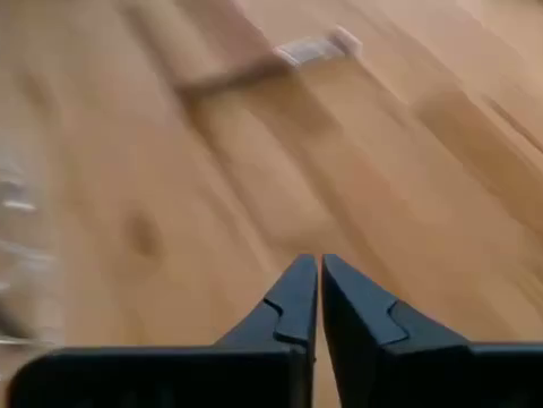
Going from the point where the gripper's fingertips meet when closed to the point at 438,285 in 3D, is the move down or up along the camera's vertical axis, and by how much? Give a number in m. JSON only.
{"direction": "down", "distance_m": 0.026}

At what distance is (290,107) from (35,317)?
21.9 cm

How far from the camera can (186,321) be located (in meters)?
0.221

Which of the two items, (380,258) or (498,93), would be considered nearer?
(380,258)

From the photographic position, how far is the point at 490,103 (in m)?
0.239

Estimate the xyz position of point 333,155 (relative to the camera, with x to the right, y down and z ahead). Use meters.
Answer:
(0.042, -0.032, 0.245)

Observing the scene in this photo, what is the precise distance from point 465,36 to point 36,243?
13.38 inches

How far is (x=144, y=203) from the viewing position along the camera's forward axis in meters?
0.258

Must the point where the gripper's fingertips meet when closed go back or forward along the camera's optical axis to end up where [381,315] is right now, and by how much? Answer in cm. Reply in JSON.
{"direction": "back", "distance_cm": 4.1}

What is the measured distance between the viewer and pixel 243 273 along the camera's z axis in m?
0.226

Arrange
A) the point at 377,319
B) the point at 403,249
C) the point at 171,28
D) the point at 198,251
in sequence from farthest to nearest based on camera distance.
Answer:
the point at 171,28
the point at 198,251
the point at 403,249
the point at 377,319

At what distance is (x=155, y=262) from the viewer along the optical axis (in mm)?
239

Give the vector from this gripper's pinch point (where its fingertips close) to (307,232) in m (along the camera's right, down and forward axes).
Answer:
(0.007, -0.001, 0.120)

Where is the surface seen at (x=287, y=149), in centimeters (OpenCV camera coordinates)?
(1.2, -3.8, 25.3)

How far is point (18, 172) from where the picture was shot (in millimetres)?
289

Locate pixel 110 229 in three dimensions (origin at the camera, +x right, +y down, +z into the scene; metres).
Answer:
(-0.110, 0.017, 0.255)

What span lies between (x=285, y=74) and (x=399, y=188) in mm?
123

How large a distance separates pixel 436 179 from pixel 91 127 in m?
0.257

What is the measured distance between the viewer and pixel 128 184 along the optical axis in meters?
0.266

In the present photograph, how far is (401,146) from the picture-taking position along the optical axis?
0.783 ft

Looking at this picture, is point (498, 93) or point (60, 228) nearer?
point (498, 93)

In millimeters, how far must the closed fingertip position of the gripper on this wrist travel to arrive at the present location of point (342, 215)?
124

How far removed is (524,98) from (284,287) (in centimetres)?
24.3

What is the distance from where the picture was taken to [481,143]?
23.0 centimetres

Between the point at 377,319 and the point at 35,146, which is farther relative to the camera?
the point at 35,146

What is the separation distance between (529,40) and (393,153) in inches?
5.27

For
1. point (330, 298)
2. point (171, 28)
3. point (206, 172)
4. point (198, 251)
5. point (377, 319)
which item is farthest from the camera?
point (171, 28)
